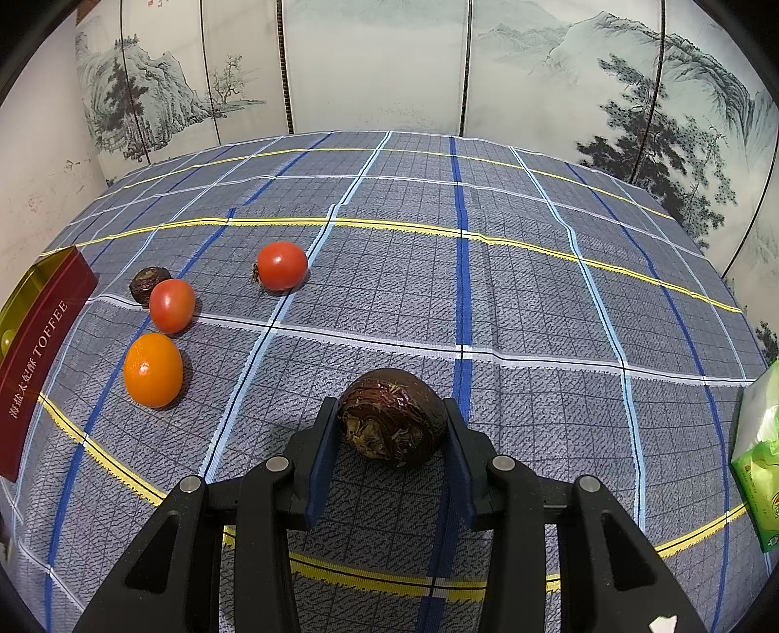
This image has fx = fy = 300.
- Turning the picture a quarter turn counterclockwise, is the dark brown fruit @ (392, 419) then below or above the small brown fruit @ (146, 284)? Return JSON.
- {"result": "above"}
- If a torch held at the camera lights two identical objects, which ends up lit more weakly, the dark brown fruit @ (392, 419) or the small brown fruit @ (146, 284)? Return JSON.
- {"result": "the small brown fruit"}
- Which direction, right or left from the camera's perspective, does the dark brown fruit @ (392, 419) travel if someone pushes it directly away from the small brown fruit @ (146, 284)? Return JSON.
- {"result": "right"}
